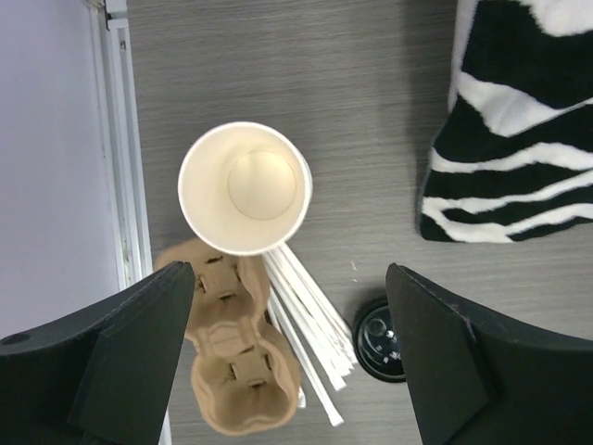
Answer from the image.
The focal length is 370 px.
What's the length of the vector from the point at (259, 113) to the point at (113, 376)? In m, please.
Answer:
0.370
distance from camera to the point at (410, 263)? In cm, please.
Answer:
42.4
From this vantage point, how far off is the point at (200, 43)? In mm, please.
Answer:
412
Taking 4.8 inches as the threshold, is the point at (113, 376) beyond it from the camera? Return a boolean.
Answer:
False
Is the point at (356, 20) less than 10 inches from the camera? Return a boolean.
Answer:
False
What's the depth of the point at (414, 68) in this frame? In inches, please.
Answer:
15.8
